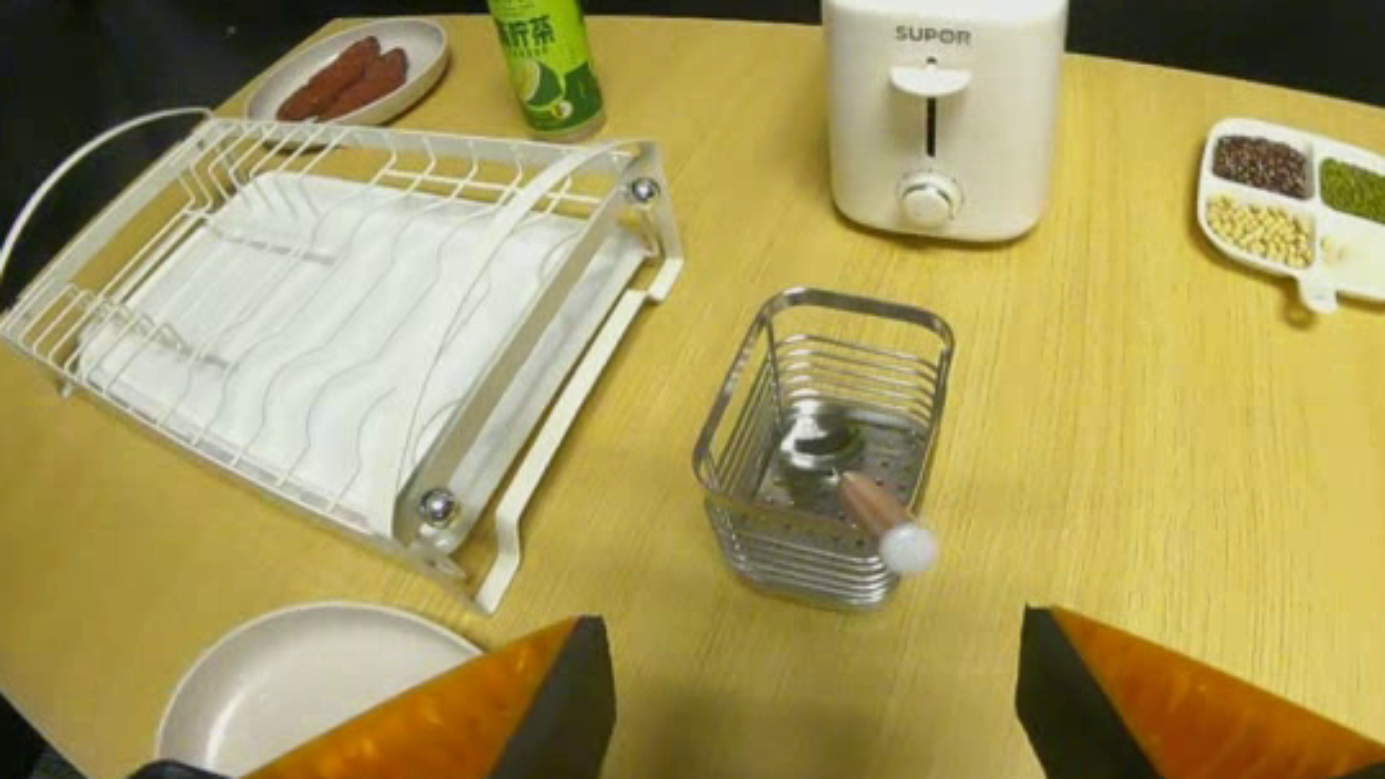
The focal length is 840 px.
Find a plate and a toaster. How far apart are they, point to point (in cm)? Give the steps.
Plate: pixel (319, 656), depth ~ 27.7 cm
Toaster: pixel (949, 39), depth ~ 36.4 cm
Difference in the image plane ~ 40.8 cm
Depth difference = 36.4 - 27.7 = 8.7 cm
Total distance = sqrt(difference in the image plane**2 + depth difference**2) = sqrt(40.8**2 + 8.7**2) = 41.7 cm
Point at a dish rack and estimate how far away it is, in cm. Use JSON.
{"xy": [343, 304], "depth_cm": 44.1}
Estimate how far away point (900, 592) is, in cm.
31.1
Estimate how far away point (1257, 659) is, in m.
0.27
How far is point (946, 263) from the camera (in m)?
0.45
